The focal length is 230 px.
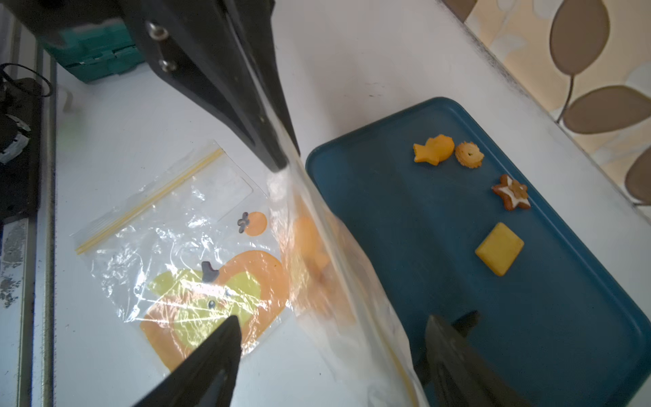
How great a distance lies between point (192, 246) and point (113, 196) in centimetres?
11.6

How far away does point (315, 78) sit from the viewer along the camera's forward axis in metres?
0.372

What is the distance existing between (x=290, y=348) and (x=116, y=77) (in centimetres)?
43.6

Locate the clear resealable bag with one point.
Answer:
[317, 254]

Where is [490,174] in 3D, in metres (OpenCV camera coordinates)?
(0.226, -0.034, 0.321)

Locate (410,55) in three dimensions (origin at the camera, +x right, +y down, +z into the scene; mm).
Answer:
(147, -244, 416)

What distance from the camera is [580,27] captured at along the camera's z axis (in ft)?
1.073

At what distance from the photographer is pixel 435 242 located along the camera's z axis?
27.5 centimetres

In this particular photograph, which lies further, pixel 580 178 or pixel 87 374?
pixel 580 178

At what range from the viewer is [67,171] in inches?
11.03

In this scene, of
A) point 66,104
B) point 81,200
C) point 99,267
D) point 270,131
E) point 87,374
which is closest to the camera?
point 270,131

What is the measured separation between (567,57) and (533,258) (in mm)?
304

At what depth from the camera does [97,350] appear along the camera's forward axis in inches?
8.45

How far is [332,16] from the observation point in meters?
0.441

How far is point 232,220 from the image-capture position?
0.272 metres

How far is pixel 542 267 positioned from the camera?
275mm

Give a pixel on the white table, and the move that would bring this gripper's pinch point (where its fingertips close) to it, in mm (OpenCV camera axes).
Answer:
(352, 52), offset (38, -293, 309)

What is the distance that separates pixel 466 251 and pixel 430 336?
21.5cm

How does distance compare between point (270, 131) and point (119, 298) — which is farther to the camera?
point (119, 298)
